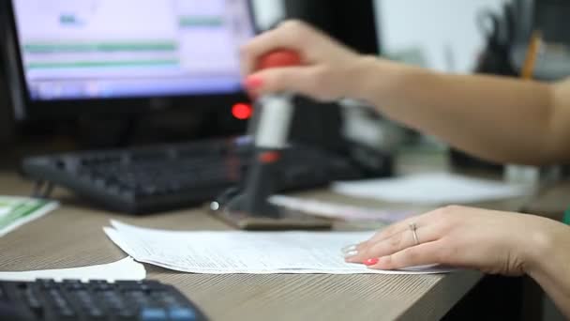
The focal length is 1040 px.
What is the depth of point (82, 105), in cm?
115.5
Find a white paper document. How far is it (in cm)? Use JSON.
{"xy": [245, 252], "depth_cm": 88.3}
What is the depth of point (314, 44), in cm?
107.9
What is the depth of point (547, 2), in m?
1.592
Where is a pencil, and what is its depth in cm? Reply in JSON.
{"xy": [532, 56], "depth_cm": 141.4}
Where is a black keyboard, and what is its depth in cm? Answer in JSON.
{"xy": [180, 172], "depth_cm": 110.7}
